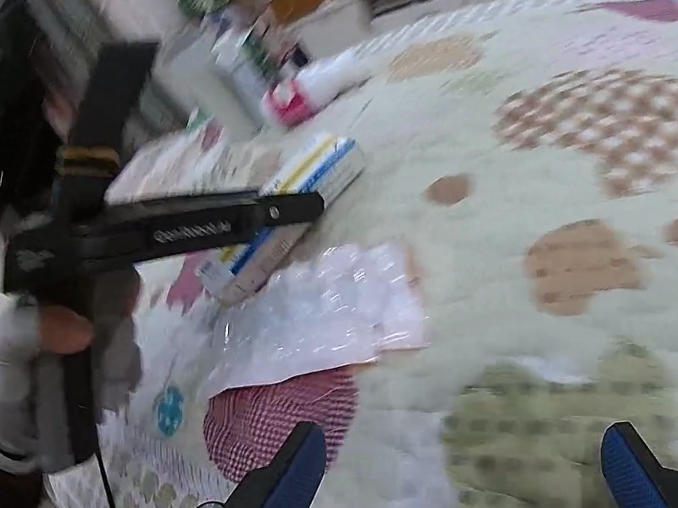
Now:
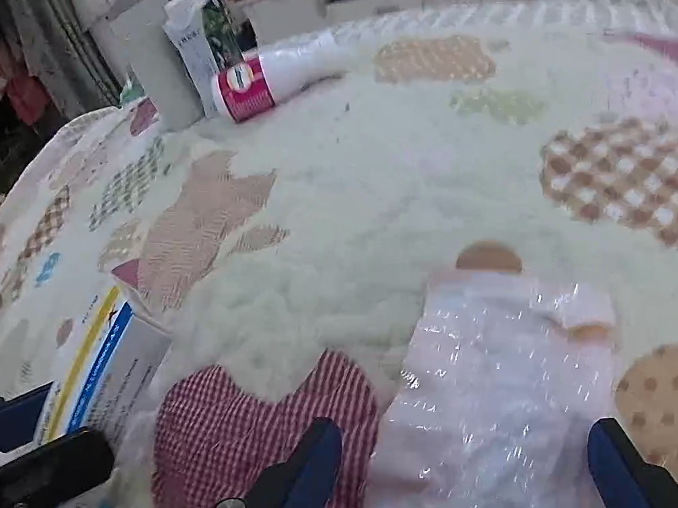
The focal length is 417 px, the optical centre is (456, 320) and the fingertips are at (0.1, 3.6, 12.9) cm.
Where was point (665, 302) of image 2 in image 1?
[579, 193]
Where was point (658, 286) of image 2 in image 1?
[575, 183]
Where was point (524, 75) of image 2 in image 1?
[504, 55]
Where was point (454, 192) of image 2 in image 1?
[430, 150]
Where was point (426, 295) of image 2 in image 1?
[397, 221]
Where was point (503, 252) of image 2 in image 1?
[458, 181]
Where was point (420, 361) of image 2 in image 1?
[382, 264]
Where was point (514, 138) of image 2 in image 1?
[483, 104]
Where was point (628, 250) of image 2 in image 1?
[555, 163]
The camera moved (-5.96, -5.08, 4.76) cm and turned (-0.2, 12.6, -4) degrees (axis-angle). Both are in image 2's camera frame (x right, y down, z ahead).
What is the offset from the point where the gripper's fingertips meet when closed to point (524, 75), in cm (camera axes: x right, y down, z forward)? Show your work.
Same point in image 1: (504, 55)
Lens distortion: significant, but it mostly cancels in the depth
Without the rotation = (504, 55) rotated by (0.2, -12.6, 4) degrees = (430, 55)
Parallax in x = 430 − 524 = -94 px
Pixels from centre = 430 − 456 = -26 px
Depth = (focal length × move right − pixels from centre × move ahead) ÷ parallax = (417 × (-5.96) − (-26) × 4.76) ÷ (-94) = (-2485.32 − (-123.76)) ÷ (-94) = -2361.56 ÷ (-94) = 25.1 cm
Right of the camera ≈ 4.8 cm
Down from the camera ≈ -17.0 cm
From the fingertips = (right, down, depth) − fingertips = (4.8, -17.0, 25.1) − (0.1, 3.6, 12.9) = (4.7, -20.6, 12.2) cm
Is that point where the fingertips would close? no
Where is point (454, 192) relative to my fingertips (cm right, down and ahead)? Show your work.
Same point in image 1: (430, 150)
Lens distortion: small
Without the rotation = (430, 150) rotated by (0.2, -12.6, 4) degrees = (348, 137)
Parallax in x = 348 − 454 = -106 px
Pixels from centre = 348 − 456 = -108 px
Depth = (focal length × move right − pixels from centre × move ahead) ÷ parallax = (417 × (-5.96) − (-108) × 4.76) ÷ (-106) = (-2485.32 − (-514.08)) ÷ (-106) = -1971.24 ÷ (-106) = 18.6 cm
Right of the camera ≈ -0.1 cm
Down from the camera ≈ -5.9 cm
From the fingertips = (right, down, depth) − fingertips = (-0.1, -5.9, 18.6) − (0.1, 3.6, 12.9) = (-0.2, -9.5, 5.7) cm
Is that point where the fingertips would close? no
